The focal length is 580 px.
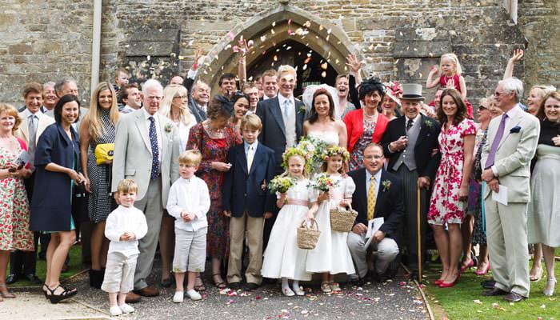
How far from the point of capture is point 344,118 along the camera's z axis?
6.54 meters

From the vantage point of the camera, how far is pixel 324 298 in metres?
5.35

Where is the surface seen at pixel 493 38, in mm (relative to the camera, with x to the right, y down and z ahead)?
(3730, -2120, 10133)

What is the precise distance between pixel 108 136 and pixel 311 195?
2.08 meters

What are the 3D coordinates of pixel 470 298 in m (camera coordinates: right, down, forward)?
(1.73, 1.25, 5.25)

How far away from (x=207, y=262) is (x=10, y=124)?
2602 millimetres

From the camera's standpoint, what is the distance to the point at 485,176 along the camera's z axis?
524cm

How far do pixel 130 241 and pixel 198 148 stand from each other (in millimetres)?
1250

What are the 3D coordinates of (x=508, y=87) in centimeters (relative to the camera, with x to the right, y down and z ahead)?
(207, -66, 525)

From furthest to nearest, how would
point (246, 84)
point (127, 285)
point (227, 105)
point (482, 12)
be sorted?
point (482, 12), point (246, 84), point (227, 105), point (127, 285)

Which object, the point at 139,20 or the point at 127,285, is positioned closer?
the point at 127,285

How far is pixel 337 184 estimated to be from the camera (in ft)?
18.5

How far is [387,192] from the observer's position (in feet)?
19.5

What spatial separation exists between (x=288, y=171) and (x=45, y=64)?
7933 mm

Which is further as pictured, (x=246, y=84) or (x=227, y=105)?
(x=246, y=84)

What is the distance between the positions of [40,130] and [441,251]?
4409 millimetres

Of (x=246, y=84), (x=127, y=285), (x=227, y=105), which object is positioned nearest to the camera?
(x=127, y=285)

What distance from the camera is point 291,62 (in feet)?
39.2

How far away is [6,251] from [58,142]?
3.66 feet

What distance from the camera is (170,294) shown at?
5.46 m

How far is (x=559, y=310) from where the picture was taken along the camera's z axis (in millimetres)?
4809

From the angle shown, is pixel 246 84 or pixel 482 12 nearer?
pixel 246 84

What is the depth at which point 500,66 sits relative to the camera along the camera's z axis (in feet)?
32.9
